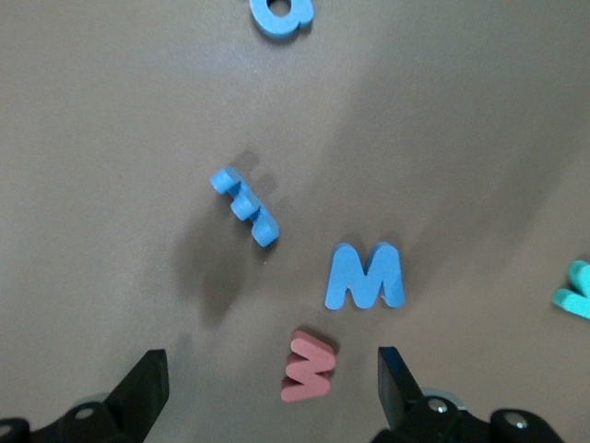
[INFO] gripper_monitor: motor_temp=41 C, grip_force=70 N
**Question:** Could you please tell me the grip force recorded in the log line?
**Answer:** The recorded grip force is 70 N.

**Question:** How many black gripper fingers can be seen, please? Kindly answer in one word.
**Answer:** Two

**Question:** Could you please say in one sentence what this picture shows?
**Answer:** It shows several colourful toy letters scattered on a plain grey surface, with a black gripper's fingers at the bottom edge.

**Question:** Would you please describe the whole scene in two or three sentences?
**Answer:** A few letter-shaped pieces in blue, pinkish red and turquoise lie on a smooth grey surface, and some are cut off by the edges of the photo. Soft shadows fall across the surface. Dark gripper parts with visible screws reach in from the bottom corners.

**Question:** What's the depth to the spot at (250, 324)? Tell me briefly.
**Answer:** Maybe 7.0 inches.

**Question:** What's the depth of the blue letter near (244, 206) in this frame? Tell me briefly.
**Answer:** Roughly 5.7 inches from the viewpoint.

